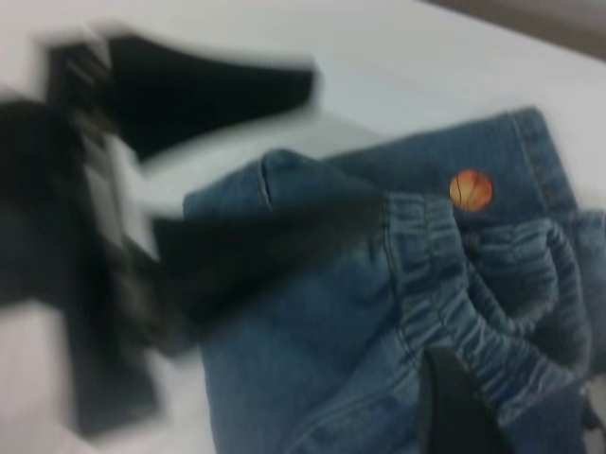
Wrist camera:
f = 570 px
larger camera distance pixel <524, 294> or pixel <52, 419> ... pixel <52, 419>
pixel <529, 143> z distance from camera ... 39.3 centimeters
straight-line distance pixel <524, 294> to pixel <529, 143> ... 10.6 centimeters
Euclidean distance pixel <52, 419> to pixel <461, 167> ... 37.4 centimeters
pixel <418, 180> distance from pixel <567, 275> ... 11.2 centimeters
